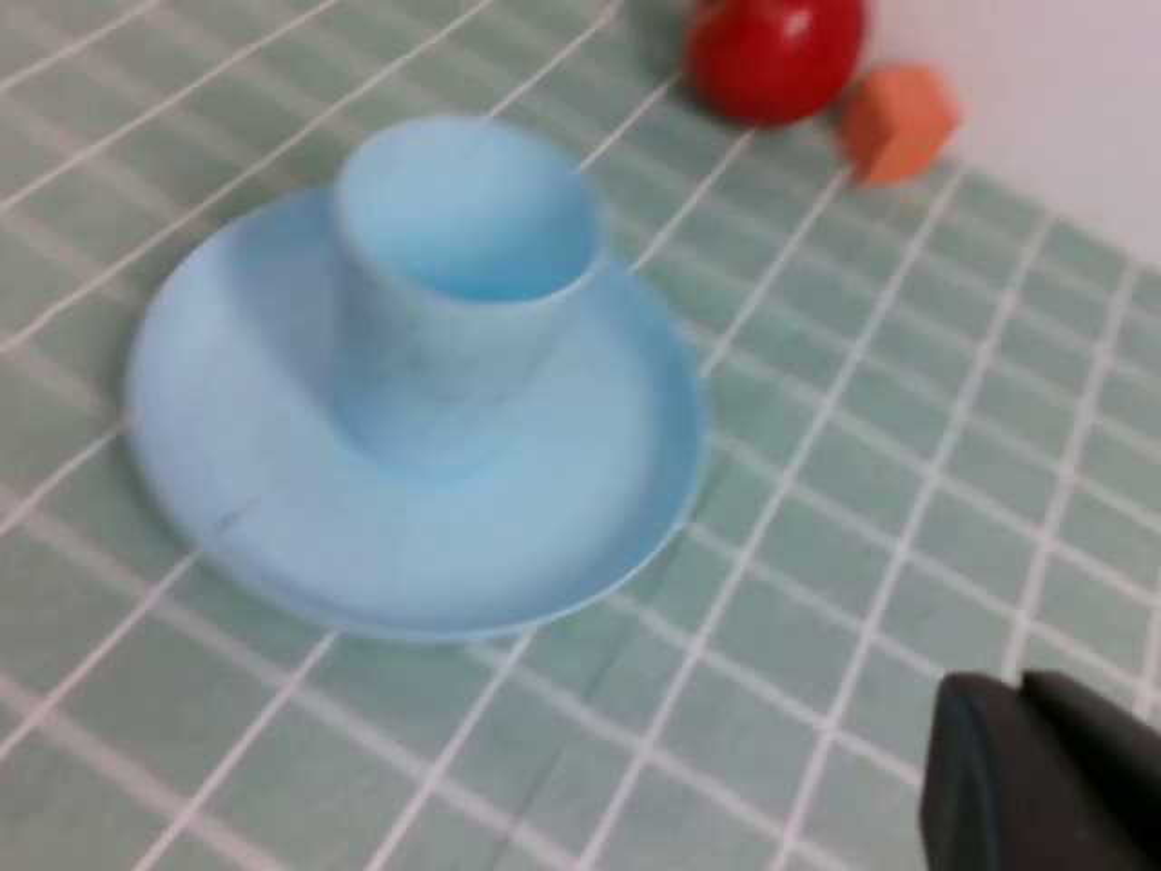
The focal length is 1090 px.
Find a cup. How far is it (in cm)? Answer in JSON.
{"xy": [465, 222], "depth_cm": 34.8}
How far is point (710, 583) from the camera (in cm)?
37.4
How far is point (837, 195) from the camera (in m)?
0.535
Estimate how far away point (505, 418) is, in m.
0.360
